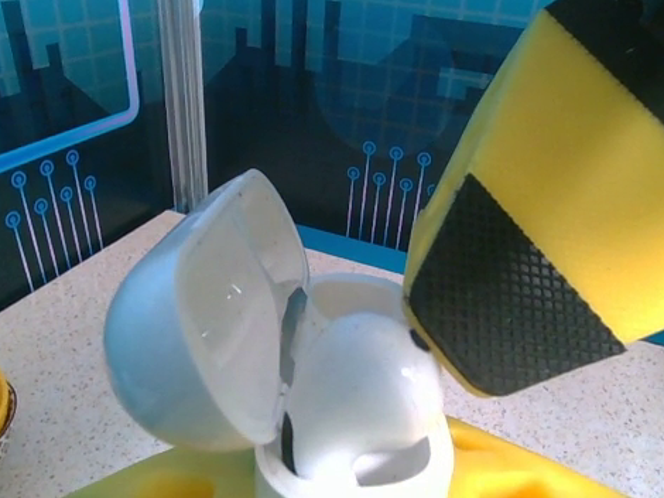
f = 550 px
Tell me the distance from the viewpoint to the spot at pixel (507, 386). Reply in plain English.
In this image, the depth of the spot at pixel (507, 386) is roughly 2.4 inches.

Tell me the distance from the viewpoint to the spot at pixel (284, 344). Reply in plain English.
In this image, the depth of the spot at pixel (284, 344) is roughly 2.6 inches.

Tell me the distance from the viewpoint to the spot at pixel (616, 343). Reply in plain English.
In this image, the depth of the spot at pixel (616, 343) is roughly 2.6 inches.

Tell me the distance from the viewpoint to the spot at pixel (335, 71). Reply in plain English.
In this image, the depth of the spot at pixel (335, 71) is roughly 26.8 inches.

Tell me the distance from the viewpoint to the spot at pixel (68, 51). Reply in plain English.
In this image, the depth of the spot at pixel (68, 51) is roughly 23.4 inches.

